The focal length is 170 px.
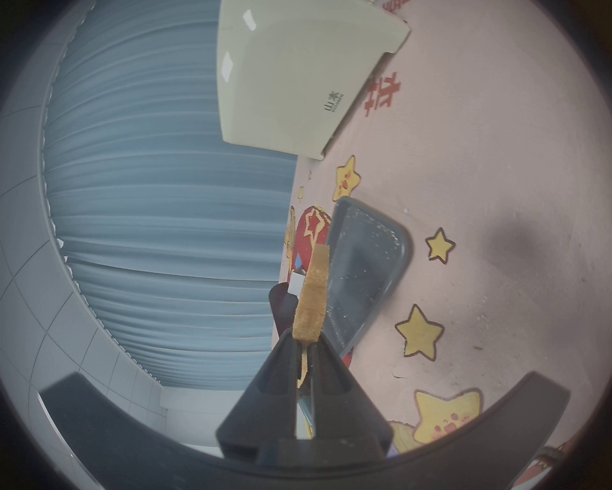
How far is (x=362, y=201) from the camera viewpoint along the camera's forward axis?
6.12 inches

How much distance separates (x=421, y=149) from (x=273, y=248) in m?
1.073

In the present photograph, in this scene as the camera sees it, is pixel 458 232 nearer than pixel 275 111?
Yes

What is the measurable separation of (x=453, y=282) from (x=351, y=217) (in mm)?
112

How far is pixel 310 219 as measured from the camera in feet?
0.990

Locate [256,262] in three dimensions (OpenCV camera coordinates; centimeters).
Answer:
(-35.0, 12.1, 113.0)

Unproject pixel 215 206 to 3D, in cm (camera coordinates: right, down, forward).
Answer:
(-52.4, -22.0, 86.8)

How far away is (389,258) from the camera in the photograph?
0.115 meters

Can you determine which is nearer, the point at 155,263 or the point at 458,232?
the point at 458,232

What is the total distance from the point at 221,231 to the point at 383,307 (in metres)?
1.025

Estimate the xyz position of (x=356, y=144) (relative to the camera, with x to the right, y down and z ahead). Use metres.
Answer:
(0.056, -0.112, 0.164)

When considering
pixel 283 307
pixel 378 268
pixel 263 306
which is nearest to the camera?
pixel 378 268

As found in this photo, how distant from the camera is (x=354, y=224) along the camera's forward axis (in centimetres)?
16.2

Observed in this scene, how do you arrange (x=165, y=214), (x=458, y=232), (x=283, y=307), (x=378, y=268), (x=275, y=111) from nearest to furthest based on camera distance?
(x=458, y=232) < (x=378, y=268) < (x=275, y=111) < (x=283, y=307) < (x=165, y=214)

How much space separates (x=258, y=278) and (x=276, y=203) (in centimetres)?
57.5

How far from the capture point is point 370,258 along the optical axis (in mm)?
137

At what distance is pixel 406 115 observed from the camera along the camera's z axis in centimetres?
9.7

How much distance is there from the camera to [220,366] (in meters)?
1.792

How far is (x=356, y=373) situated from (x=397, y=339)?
0.075m

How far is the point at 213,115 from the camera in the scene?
0.635 m

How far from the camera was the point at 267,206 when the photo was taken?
0.951 metres

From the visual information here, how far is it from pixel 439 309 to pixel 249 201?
970 mm

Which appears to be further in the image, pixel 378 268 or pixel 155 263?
pixel 155 263
